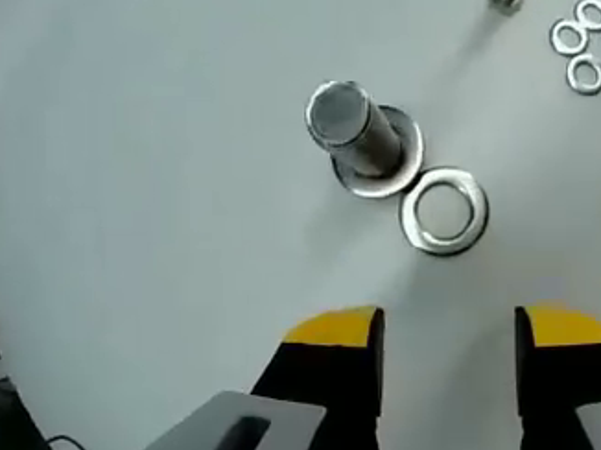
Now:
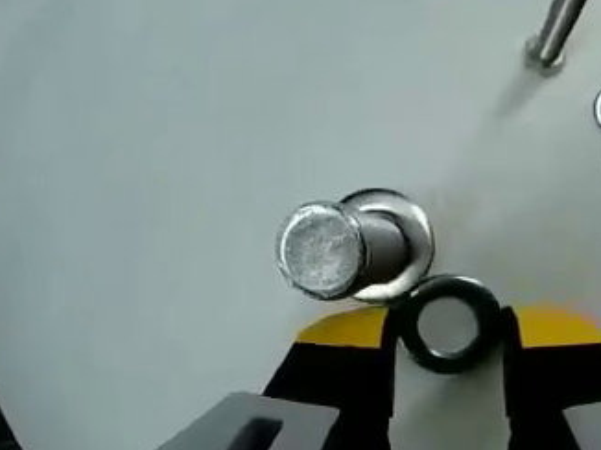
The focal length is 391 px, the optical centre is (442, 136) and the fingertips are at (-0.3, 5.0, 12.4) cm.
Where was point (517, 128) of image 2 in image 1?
[483, 57]
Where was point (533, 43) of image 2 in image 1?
out of view
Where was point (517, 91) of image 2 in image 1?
[483, 27]
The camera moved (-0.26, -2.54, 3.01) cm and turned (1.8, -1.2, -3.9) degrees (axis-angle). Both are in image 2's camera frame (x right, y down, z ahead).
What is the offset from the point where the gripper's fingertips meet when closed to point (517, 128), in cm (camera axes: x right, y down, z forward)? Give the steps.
Match in image 1: (483, 57)
Lens distortion: small
Without the rotation = (483, 57) rotated by (-1.8, 1.2, 3.9) degrees = (496, 73)
Parallax in y = 73 - 128 = -55 px
Pixels from centre = 73 - 136 = -63 px
Depth = (focal length · move down - pixels from centre · move ahead) / parallax = (391 · (-2.54) - (-63) · 3.01) / (-55) = (-993.14 - (-189.63)) / (-55) = -803.51 / (-55) = 14.6 cm
Right of the camera = (x - centre x) · depth / focal length = (517 - 442) · 14.6 / 391 = 2.8 cm
Down from the camera = (y - centre y) · depth / focal length = (128 - 136) · 14.6 / 391 = -0.3 cm
Offset = (right, down, depth) - fingertips = (2.8, -0.3, 14.6) - (-0.3, 5.0, 12.4) = (3.1, -5.3, 2.2) cm
Would closing now pinch that exact spot? no
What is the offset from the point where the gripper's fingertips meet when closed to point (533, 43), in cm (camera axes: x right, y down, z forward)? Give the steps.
Match in image 1: out of view, so can't triangulate
Depth ≈ 14.2 cm
Right of the camera ≈ 3.4 cm
Down from the camera ≈ -3.5 cm
Offset = (right, down, depth) - fingertips = (3.4, -3.5, 14.2) - (-0.3, 5.0, 12.4) = (3.7, -8.5, 1.8) cm
Would closing now pinch that exact spot? no
